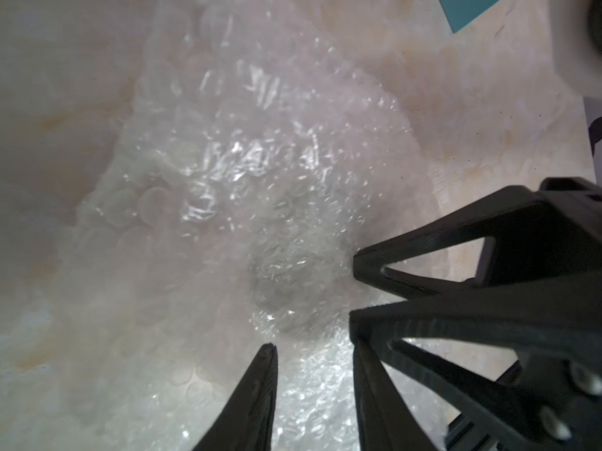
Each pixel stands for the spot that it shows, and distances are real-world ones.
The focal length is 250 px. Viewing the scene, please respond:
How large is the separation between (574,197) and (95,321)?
25.5 cm

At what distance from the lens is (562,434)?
7.4cm

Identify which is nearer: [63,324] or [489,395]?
[489,395]

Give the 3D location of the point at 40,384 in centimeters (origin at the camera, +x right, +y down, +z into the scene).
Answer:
(-15.2, 8.7, 15.6)

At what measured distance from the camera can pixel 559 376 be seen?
0.07 m

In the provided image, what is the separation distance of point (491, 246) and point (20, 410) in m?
0.26

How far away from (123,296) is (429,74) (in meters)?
0.33

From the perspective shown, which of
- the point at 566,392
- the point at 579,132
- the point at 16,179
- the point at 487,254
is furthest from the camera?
the point at 579,132

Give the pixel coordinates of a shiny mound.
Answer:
(241,175)

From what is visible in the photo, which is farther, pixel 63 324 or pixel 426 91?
pixel 426 91

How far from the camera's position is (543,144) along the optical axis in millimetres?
329

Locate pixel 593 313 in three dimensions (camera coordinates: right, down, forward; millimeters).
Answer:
(72, 20, 59)

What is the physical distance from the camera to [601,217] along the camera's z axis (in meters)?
0.08

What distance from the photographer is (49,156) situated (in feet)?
0.51

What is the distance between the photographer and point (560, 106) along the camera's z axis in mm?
344

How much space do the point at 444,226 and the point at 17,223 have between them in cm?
22.8

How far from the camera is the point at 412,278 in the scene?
0.407 ft

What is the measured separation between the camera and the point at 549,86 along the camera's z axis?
1.097ft
